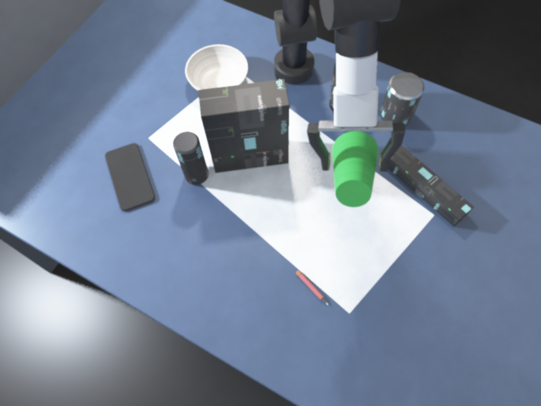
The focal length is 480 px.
<question>How far apart, point to point, are the can at pixel (402, 98) and the box at pixel (246, 124)?</question>
<answer>Around 33.9 cm</answer>
<question>Estimate the camera's range to the spot at pixel (251, 247).</question>
<answer>Around 96.9 cm</answer>
<question>How far back from the lens is the can at pixel (402, 98)?</question>
<answer>Around 99.1 cm</answer>
